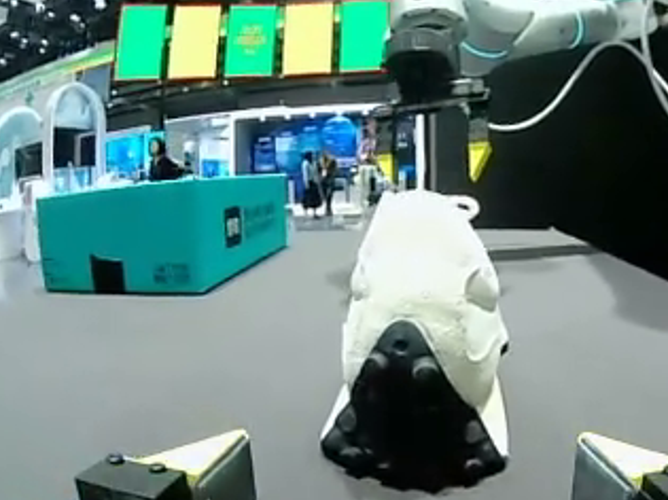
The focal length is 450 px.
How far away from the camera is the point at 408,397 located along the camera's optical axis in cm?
16.6

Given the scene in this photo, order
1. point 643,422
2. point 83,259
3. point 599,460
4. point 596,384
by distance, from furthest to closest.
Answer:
point 83,259
point 596,384
point 643,422
point 599,460

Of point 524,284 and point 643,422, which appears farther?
point 524,284

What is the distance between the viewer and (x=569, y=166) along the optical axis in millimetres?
2084

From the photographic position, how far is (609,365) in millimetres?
272

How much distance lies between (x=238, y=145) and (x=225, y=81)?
925 mm

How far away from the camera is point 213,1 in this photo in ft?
18.07

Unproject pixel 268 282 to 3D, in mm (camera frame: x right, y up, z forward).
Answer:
(-88, -42, 591)

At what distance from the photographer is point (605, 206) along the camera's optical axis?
84.05 inches

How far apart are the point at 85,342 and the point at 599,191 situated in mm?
2430

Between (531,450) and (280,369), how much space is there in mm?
186

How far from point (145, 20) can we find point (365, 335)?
6761 millimetres

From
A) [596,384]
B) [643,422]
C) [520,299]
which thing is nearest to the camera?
[643,422]

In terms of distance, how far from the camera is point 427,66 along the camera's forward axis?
0.43 m

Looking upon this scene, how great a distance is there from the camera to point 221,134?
244.55 inches

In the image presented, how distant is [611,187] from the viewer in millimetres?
2100

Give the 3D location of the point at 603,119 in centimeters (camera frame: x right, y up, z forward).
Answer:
(138.9, 73.1, 200.6)

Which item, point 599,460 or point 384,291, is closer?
point 599,460

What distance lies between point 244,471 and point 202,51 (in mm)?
6483

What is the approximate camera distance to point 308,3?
18.604ft

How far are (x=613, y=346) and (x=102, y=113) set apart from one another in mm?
7369

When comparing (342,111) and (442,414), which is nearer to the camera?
(442,414)

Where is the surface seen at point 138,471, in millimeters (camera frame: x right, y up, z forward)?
(-39, -40, 72)
